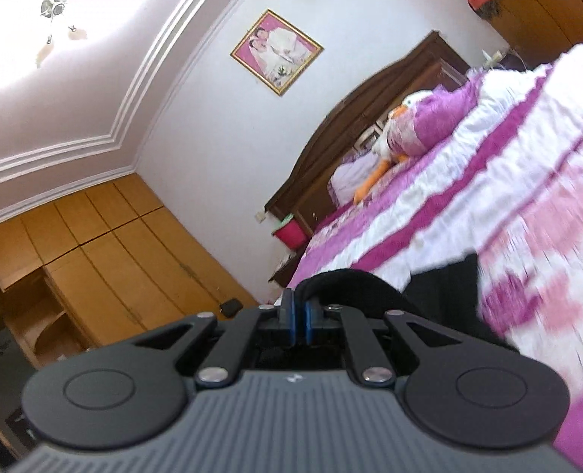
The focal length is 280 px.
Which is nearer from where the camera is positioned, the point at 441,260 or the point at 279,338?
the point at 279,338

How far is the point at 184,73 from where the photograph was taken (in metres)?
2.282

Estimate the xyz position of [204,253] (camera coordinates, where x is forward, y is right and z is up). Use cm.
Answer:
(294.7, -93.8, -19.0)

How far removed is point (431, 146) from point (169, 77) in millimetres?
2433

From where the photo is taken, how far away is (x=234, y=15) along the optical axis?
1956mm

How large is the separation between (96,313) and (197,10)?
2579mm

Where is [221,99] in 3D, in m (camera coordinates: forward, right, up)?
(2.323, -0.648, 1.261)

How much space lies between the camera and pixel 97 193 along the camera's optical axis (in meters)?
2.369

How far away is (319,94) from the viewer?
205.7 cm

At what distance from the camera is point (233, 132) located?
2.416 meters

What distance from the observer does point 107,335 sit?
168.4 centimetres

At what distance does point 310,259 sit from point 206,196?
1.620 metres

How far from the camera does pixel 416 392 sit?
0.048 m

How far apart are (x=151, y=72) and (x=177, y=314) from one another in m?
2.177

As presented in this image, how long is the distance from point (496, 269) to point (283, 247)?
2.416m

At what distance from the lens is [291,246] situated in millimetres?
2378

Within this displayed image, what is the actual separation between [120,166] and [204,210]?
1.165m

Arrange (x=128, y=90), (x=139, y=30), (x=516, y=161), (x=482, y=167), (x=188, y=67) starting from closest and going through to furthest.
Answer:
(x=516, y=161), (x=482, y=167), (x=139, y=30), (x=128, y=90), (x=188, y=67)

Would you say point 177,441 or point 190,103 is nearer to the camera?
point 177,441

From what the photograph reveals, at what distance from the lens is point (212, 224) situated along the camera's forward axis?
286.9 centimetres

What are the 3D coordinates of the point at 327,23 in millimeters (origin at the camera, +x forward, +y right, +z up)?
(1793, 285, 1729)

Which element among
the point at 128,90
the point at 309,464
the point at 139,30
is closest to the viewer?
the point at 309,464
